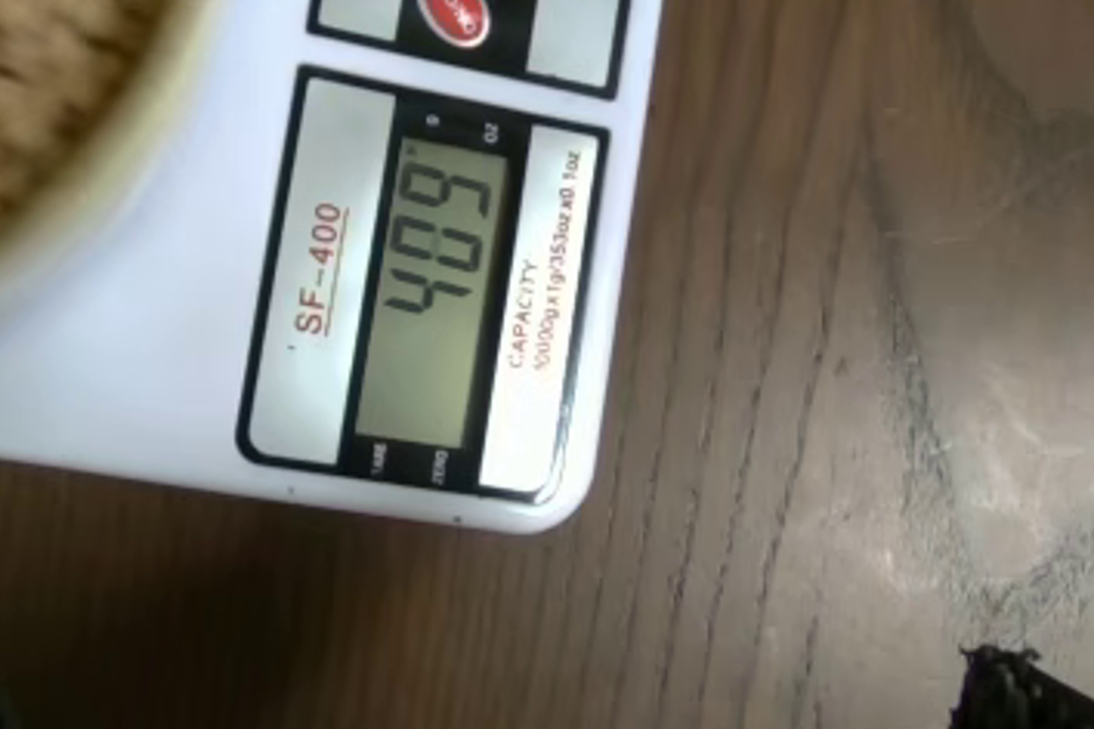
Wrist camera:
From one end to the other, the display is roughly 5.1 centimetres.
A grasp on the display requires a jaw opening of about 1.9 centimetres.
